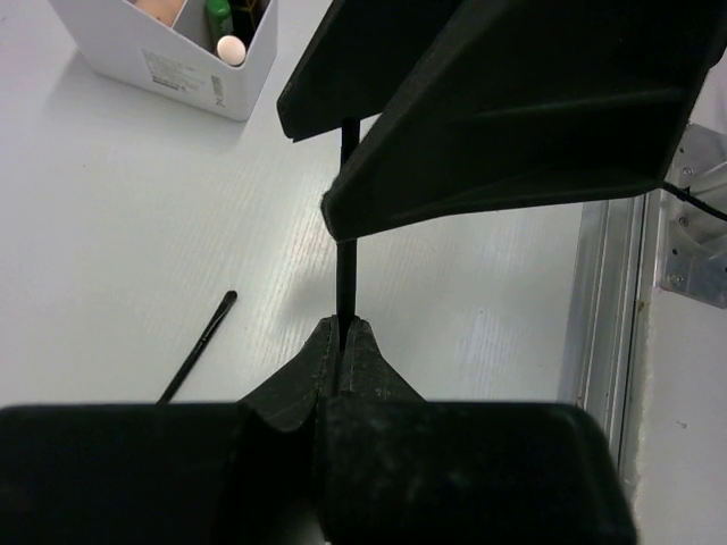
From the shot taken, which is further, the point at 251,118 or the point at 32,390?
the point at 251,118

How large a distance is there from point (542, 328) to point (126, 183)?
38.0cm

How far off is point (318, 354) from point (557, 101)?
7.8cm

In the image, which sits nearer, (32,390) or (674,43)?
(674,43)

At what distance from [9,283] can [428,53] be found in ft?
1.228

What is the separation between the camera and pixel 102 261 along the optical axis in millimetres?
347

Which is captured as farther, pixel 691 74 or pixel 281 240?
pixel 281 240

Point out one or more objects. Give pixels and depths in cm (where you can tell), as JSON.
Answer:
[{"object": "peach sponge", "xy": [158, 9]}, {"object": "green tube", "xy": [218, 16]}, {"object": "thin black brush", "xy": [345, 278], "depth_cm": 14.0}, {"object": "translucent white box", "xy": [169, 67], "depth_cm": 34.5}]

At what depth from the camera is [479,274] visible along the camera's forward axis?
1.322 ft

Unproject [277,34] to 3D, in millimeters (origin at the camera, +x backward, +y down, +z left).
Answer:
(-430, -232, 88)

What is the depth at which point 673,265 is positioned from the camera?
0.438 m

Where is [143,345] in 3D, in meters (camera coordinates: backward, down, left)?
(-0.337, 0.055, 0.171)

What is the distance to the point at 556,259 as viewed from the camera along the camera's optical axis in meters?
0.421

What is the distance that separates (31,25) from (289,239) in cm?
29.3

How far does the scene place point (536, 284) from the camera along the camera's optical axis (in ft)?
1.347

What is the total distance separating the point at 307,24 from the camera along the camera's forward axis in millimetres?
439

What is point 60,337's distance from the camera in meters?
0.328

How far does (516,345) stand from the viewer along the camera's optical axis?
0.392m
